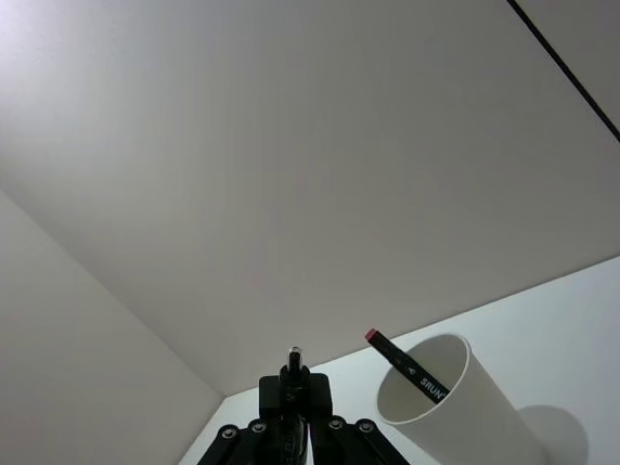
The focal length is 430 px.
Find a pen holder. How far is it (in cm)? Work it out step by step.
Position in the image: (472, 433)
Edge pixels: (438, 460), (496, 385)
Apparent size = √((496 - 438)² + (460 - 385)²) = 95 px
Actual size ≈ 7.0 cm
Depth = focal length × actual size / apparent size = 430 × 7.0 / 95 = 31.7 cm
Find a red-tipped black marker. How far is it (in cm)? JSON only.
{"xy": [404, 363], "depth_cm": 35.6}
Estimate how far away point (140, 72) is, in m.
0.579
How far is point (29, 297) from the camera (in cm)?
86.6
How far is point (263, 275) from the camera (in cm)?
71.8
